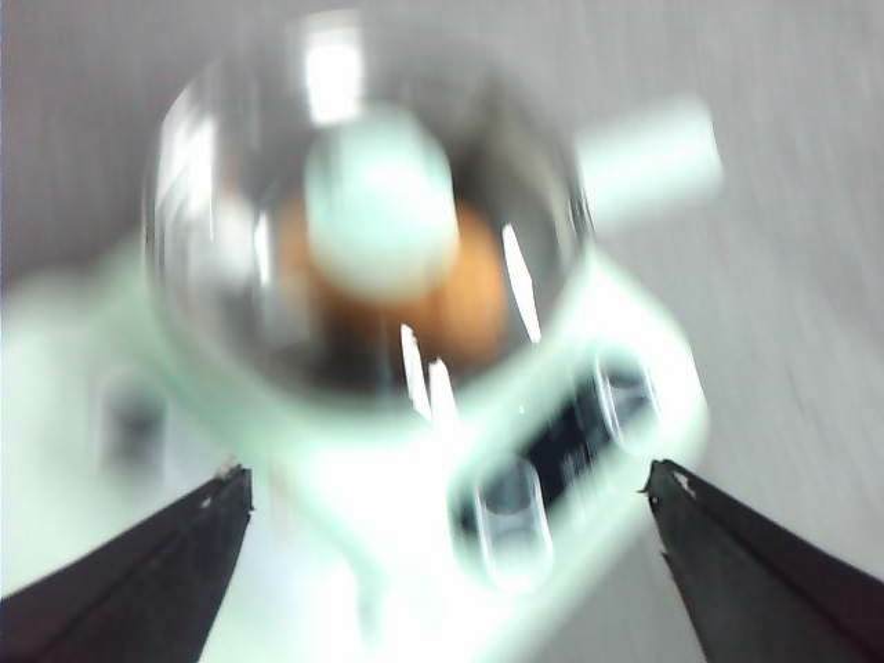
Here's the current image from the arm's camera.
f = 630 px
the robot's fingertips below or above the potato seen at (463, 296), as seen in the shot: Below.
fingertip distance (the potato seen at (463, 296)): 11.9 centimeters.
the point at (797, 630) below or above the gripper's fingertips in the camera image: Below.
